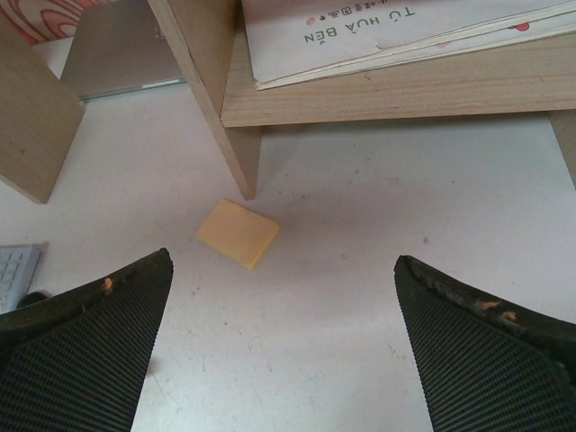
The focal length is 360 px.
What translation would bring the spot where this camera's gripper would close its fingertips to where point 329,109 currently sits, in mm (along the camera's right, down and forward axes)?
(33, -99, 112)

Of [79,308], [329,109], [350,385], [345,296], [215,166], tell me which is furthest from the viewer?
[215,166]

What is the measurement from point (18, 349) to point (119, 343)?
4.0 centimetres

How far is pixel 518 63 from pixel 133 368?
0.998 feet

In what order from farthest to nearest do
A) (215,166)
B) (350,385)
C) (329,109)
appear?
(215,166) → (350,385) → (329,109)

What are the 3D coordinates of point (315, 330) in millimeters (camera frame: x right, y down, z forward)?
(25, 96, 309)

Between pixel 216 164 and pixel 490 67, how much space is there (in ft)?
0.913

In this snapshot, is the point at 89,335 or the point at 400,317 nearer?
the point at 89,335

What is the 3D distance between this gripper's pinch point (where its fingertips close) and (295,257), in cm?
19.4

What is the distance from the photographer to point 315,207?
36.4 cm

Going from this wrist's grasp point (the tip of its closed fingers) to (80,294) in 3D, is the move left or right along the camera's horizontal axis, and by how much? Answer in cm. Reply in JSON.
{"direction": "left", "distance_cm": 5.4}

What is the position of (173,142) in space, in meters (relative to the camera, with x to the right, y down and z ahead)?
(-0.138, -0.094, 0.432)

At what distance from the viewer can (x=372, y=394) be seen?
11.06 inches

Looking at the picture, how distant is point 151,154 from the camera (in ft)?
1.406

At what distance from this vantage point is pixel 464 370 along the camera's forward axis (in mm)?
93

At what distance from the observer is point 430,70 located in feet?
0.863

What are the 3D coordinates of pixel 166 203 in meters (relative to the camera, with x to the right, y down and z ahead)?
(-0.134, -0.018, 0.392)

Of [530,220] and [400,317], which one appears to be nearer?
[400,317]

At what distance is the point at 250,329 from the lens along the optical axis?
1.042 ft

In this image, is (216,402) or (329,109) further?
(216,402)

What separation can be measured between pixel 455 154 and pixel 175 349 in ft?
1.102

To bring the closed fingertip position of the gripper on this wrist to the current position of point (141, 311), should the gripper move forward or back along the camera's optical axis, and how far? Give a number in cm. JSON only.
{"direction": "back", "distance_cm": 3.0}

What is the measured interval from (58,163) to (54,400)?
44.0 centimetres

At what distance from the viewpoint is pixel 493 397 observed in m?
0.080

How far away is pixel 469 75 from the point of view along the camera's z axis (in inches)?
10.10

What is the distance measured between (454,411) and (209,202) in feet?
1.063

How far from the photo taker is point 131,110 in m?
0.469
